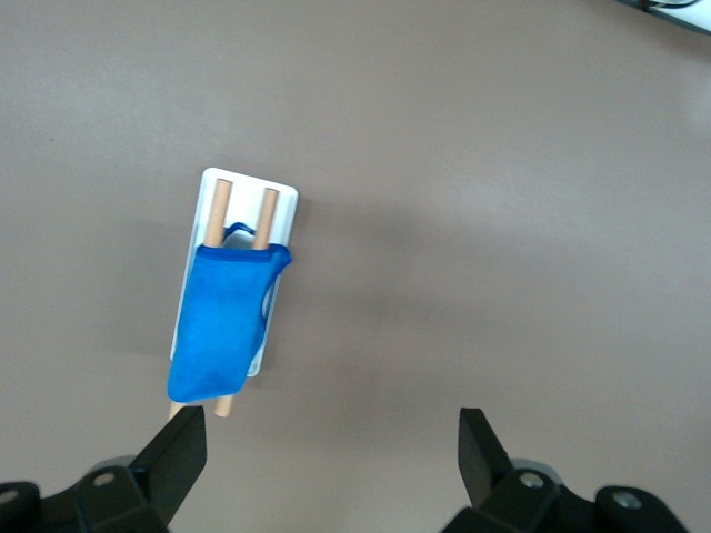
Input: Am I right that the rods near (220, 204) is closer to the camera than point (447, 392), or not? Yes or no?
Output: yes
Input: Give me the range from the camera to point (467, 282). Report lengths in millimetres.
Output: 578 mm
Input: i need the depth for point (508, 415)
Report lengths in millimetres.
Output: 640 mm
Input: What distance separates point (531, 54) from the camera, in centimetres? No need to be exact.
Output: 53 cm
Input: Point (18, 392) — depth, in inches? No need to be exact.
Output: 20 in
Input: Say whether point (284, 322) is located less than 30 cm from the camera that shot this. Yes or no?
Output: no
